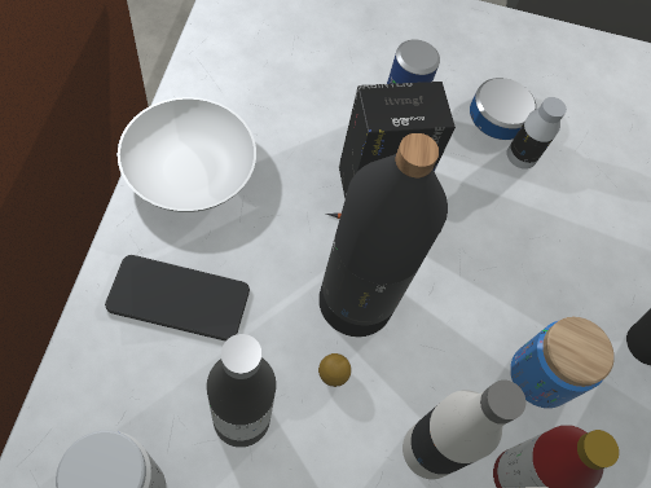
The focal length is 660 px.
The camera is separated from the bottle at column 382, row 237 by 0.541 metres.
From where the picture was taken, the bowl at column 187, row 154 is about 0.828 metres away.
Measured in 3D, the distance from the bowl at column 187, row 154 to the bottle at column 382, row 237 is 0.377 metres.
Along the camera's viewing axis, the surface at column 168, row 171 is 0.815 metres out.
